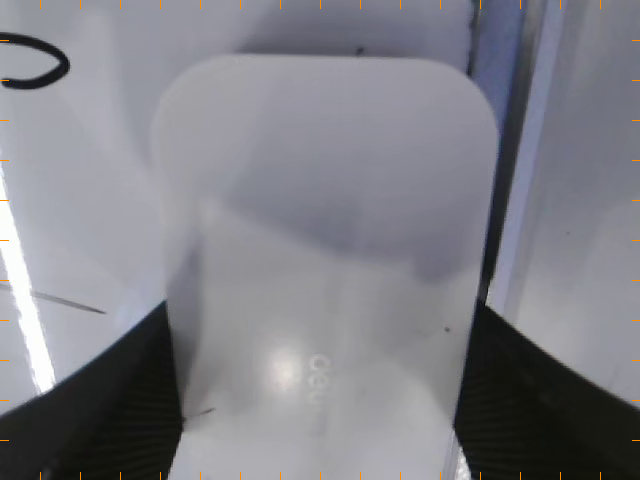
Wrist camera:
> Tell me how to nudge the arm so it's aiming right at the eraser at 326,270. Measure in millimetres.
2 mm to the right / 25 mm up
